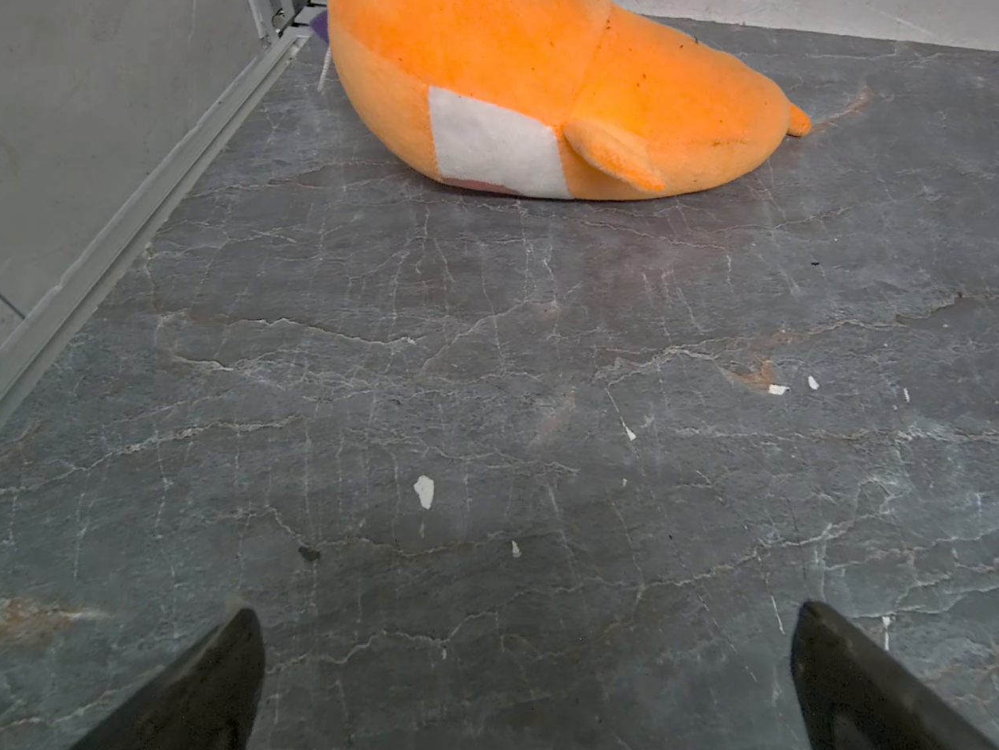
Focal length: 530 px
Compute the displacement from the fingertips to the orange whale near (536, 52) in the end-effector frame. Round it. -> 0 in to the right, 3 in up, 6 in forward
